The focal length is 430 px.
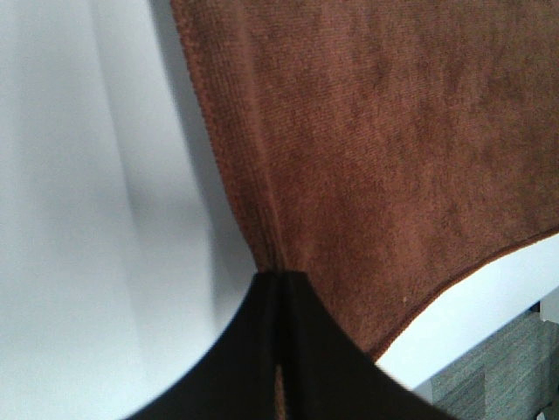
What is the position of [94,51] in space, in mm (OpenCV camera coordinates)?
(-52, -40, 124)

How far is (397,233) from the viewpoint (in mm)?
201

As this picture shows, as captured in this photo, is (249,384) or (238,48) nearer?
(249,384)

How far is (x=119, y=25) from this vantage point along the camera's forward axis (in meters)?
0.13

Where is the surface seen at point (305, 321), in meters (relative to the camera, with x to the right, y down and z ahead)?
(0.006, 0.027, 0.090)

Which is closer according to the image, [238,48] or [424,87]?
[238,48]

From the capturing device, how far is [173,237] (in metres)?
0.14

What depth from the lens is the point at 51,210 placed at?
0.404 feet

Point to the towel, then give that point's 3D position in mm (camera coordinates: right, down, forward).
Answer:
(393, 150), at (51, -18, 192)

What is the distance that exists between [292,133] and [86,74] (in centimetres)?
7.0

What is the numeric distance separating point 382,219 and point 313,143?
0.176 ft

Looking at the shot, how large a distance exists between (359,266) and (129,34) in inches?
4.95

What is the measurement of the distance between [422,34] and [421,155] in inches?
2.13

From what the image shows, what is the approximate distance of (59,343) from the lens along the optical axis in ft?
0.42

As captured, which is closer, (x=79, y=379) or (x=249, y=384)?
(x=249, y=384)

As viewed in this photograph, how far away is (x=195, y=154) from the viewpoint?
14.5cm

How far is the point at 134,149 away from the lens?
0.13 meters

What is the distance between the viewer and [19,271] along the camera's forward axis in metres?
0.12
